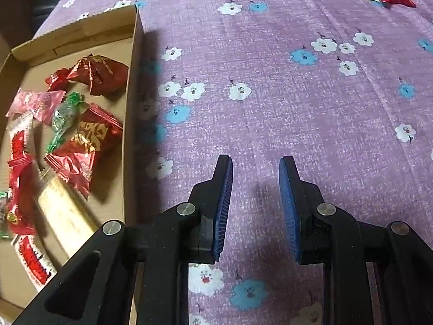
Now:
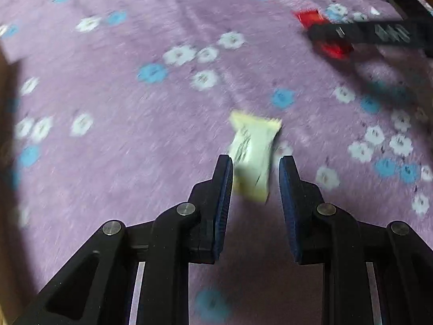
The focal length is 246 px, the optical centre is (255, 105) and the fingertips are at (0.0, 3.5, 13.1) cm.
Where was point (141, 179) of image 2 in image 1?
[300, 141]
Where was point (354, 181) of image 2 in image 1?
out of view
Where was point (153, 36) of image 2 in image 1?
[297, 26]
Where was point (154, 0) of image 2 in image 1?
out of view
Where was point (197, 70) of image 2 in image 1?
[341, 60]
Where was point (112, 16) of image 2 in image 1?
[253, 4]
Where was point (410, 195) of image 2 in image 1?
out of view
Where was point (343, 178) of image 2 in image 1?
out of view
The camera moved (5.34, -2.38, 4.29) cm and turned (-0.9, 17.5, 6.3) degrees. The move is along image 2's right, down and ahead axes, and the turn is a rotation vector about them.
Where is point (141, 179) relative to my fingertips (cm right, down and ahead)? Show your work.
In image 1: (300, 141)
Lens distortion: too large to triangulate
Depth by eye ≈ 14.0 cm
Right of the camera ≈ -7.2 cm
Down from the camera ≈ 4.7 cm
Offset = (right, down, depth) − fingertips = (-7.2, 4.7, 14.0) − (0.0, 3.5, 13.1) = (-7.2, 1.2, 0.9) cm
Between the fingers? no
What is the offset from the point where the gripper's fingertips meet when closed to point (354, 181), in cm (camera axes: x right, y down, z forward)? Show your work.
In image 1: out of view, so can't triangulate
Depth by eye ≈ 16.3 cm
Right of the camera ≈ 7.2 cm
Down from the camera ≈ 5.5 cm
Offset = (right, down, depth) − fingertips = (7.2, 5.5, 16.3) − (0.0, 3.5, 13.1) = (7.2, 2.0, 3.2) cm
Between the fingers? no
